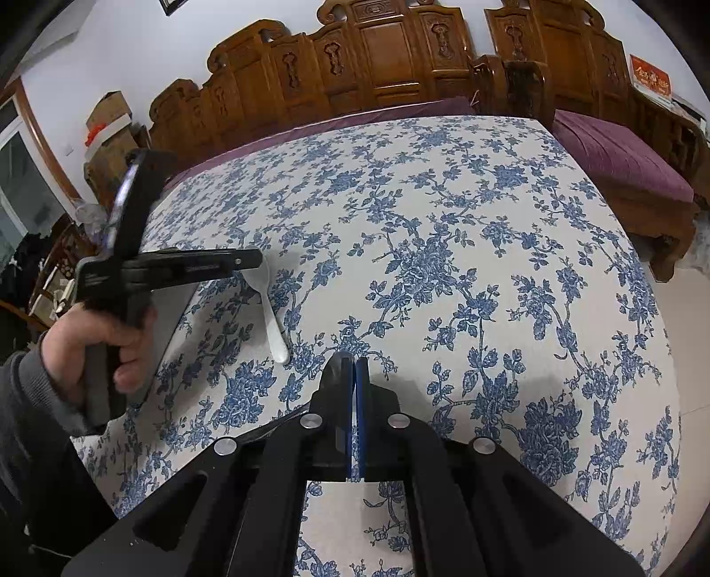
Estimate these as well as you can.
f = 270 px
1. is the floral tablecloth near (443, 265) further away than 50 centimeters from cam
No.
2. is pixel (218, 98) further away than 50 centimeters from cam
Yes.
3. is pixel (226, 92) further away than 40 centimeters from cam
Yes.
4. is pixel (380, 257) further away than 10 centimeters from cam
Yes.
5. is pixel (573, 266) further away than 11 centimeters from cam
Yes.
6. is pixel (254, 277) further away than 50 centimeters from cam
No.
